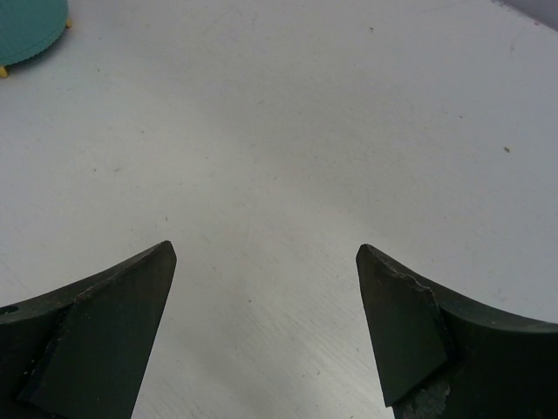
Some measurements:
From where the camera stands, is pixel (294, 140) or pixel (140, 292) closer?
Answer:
Pixel (140, 292), I think.
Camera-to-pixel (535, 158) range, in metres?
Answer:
It's 0.341 m away.
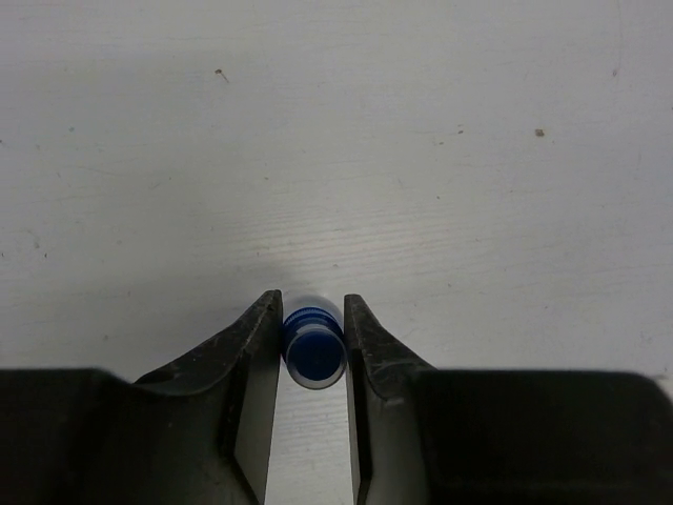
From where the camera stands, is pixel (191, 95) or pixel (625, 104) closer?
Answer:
Pixel (191, 95), I think.
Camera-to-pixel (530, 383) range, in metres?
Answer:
It's 0.033 m away.
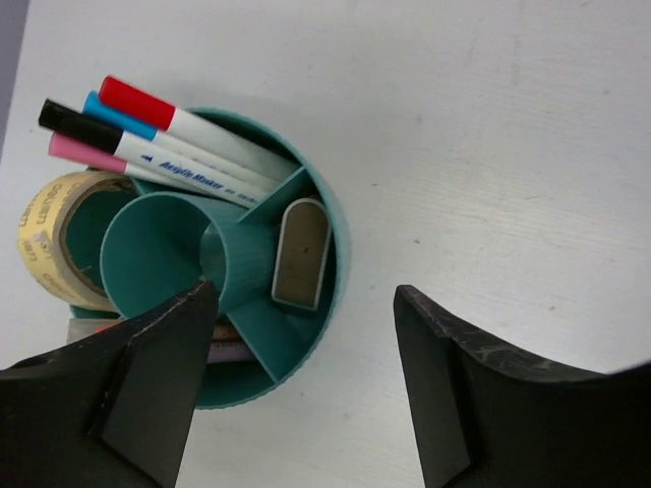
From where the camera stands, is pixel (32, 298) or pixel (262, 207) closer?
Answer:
Pixel (262, 207), I think.
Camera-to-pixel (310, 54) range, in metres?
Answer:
It's 0.277 m away.
